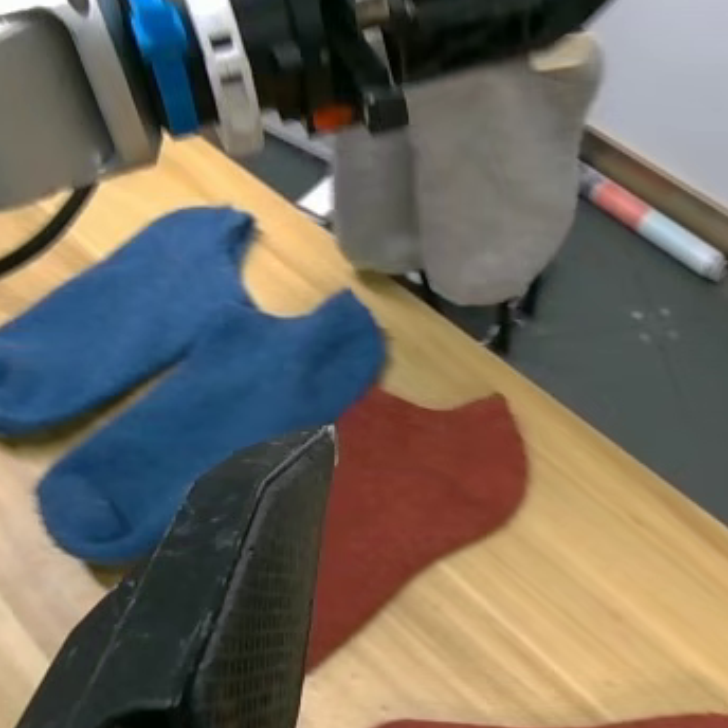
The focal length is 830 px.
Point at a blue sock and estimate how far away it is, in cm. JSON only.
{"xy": [128, 318], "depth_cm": 45.7}
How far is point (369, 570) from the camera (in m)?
0.398
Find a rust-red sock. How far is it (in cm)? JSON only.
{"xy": [428, 479], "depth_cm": 42.8}
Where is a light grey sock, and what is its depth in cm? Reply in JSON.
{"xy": [494, 130], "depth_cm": 38.2}
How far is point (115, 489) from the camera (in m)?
0.395
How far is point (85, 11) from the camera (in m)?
0.213
